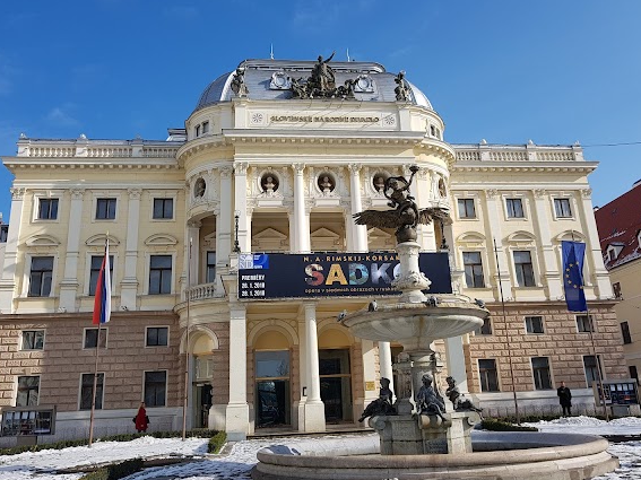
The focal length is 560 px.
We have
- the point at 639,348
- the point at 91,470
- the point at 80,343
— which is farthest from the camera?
the point at 639,348

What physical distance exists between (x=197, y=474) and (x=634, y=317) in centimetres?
3948

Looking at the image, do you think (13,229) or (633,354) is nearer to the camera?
(13,229)

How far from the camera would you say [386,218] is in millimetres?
14785

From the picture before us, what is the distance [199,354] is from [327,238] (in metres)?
10.5

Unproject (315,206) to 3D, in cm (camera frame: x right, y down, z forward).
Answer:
(-26, -191, 3146)

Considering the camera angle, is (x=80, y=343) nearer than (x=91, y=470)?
No

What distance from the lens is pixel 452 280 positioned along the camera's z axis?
30763 mm

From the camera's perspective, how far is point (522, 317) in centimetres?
3433

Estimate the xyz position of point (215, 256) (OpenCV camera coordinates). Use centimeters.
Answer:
(-631, 102, 3343)

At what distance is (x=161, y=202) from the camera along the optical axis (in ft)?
112

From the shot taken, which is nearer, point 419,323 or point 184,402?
point 419,323

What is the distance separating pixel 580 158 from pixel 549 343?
1306 centimetres

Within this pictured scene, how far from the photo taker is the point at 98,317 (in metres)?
24.6

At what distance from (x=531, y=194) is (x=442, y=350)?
1334cm

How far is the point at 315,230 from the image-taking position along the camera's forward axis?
115 feet

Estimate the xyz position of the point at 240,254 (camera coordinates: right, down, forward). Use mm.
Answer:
(-4018, 735, 27920)

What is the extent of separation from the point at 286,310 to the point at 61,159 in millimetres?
16552

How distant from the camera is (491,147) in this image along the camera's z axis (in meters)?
37.4

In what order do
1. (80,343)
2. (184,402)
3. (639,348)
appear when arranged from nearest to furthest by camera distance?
(184,402)
(80,343)
(639,348)

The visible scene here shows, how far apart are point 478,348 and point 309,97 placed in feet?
59.1

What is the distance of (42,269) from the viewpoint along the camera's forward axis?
3249 centimetres

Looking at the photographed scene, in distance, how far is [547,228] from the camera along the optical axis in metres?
36.5
